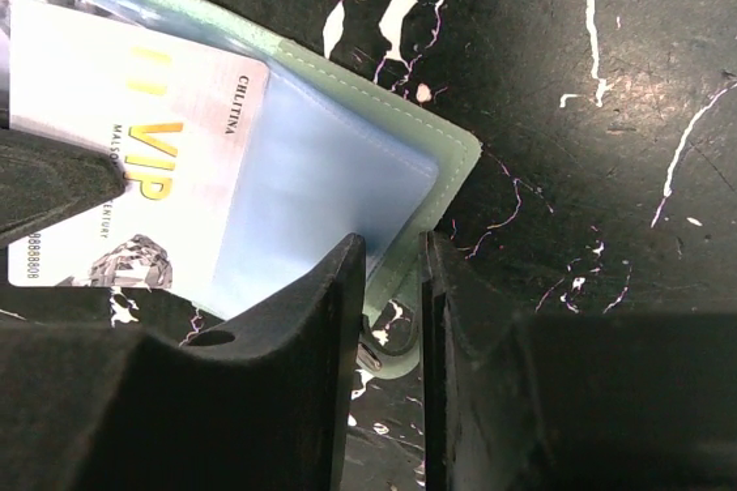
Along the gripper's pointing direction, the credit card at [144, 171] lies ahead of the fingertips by 1.1 cm.
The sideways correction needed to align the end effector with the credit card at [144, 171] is 6.8 cm to the left.
